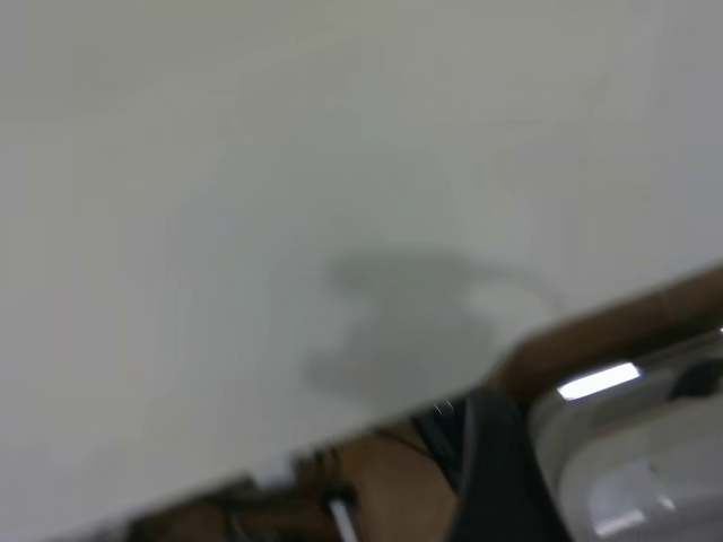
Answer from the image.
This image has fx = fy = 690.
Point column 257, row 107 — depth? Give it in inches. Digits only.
20.5
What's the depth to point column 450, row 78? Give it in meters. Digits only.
0.509
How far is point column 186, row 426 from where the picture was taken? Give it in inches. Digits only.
20.9
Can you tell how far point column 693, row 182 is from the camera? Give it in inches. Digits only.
19.5
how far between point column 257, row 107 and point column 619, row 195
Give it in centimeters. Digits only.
27.4
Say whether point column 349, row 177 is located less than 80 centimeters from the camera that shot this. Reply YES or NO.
YES.
